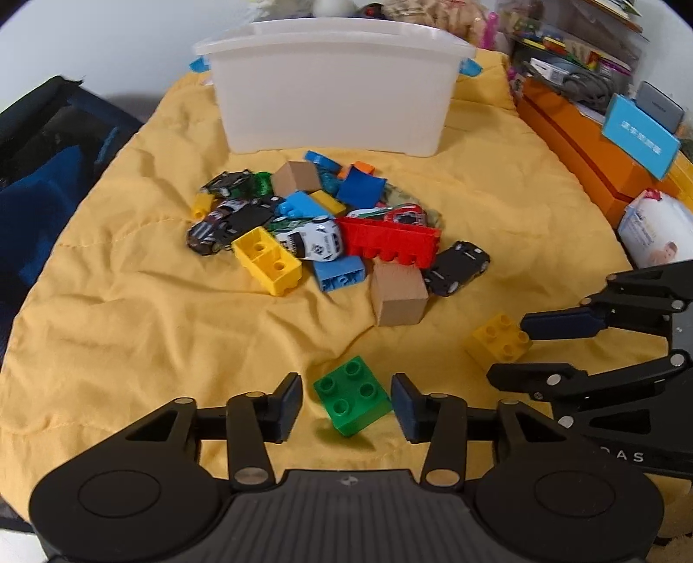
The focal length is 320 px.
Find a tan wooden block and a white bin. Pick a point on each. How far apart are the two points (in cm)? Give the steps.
Tan wooden block: at (398, 288), depth ≈ 19.4 cm
White bin: at (347, 82), depth ≈ 25.3 cm
Gap across the image ≈ 20.4 cm
Depth gap = 25.3 − 19.4 = 5.9 cm
Straight-line distance = √(gap across the image² + depth gap²) = √(20.4² + 5.9²) = 21.2 cm
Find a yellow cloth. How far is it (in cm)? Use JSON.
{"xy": [128, 323], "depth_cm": 19.2}
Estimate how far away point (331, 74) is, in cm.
24.4
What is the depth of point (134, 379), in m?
0.172
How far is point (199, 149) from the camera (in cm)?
30.1
